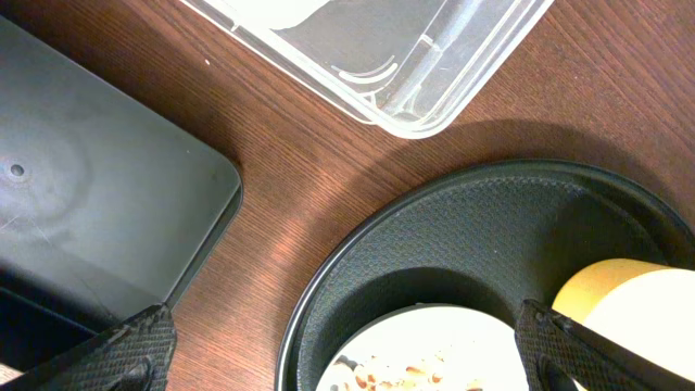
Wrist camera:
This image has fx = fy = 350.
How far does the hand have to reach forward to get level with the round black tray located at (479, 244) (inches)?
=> 6.2 in
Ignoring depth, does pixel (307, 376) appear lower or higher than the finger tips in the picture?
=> lower
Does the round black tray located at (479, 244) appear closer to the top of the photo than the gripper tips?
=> yes
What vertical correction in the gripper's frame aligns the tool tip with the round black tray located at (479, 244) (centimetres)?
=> 8.2 cm down
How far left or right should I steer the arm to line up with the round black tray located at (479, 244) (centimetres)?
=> 10.2 cm right
